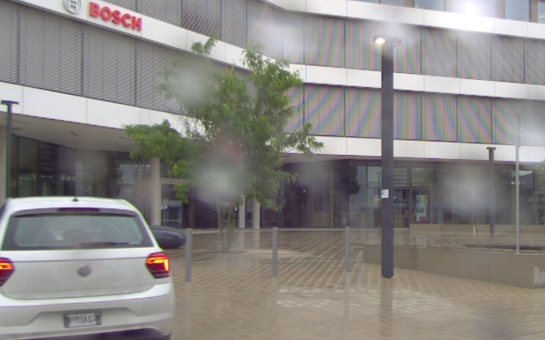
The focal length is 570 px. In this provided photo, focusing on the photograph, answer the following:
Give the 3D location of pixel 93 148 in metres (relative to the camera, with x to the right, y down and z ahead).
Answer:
(-10.66, -1.24, 34.98)

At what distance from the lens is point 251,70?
577 inches

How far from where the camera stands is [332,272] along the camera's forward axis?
36.0ft

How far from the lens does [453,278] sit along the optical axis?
1081 cm

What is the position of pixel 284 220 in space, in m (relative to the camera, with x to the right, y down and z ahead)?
(0.88, 3.52, 40.69)

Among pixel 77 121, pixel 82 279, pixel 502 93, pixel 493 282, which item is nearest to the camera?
pixel 82 279

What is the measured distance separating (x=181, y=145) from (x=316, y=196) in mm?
29603

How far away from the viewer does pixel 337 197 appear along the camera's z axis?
163ft

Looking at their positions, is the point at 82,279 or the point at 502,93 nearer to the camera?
the point at 82,279

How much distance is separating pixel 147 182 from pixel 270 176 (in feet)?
65.1

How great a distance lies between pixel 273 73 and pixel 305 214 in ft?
99.8

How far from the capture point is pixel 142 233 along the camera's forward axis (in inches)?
204

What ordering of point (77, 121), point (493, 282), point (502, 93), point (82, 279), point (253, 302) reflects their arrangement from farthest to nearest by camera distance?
1. point (502, 93)
2. point (77, 121)
3. point (253, 302)
4. point (493, 282)
5. point (82, 279)

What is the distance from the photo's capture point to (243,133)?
50.7 feet

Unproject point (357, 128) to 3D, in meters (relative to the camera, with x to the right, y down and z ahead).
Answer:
(5.46, -2.56, 36.29)

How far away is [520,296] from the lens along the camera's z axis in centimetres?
968

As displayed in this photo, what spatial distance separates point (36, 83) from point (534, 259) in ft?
66.9

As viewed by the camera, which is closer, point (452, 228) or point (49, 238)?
point (49, 238)

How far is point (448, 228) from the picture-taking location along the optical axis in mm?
32644

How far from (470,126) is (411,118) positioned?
448cm

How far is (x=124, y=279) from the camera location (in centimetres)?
495

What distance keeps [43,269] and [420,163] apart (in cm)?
3616

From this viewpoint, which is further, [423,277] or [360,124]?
[360,124]
